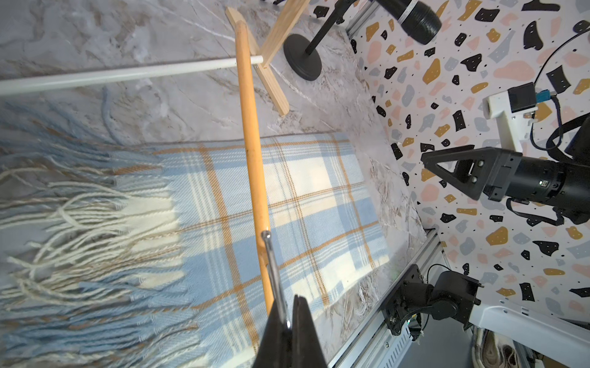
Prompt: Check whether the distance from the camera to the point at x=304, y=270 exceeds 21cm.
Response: yep

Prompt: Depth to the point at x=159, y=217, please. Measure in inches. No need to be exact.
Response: 10in

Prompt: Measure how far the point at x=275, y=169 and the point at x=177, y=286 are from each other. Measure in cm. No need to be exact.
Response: 22cm

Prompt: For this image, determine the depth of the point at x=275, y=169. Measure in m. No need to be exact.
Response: 0.38m

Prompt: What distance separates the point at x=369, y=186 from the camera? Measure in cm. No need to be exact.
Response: 56cm

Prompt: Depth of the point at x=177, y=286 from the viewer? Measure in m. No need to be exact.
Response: 0.25m

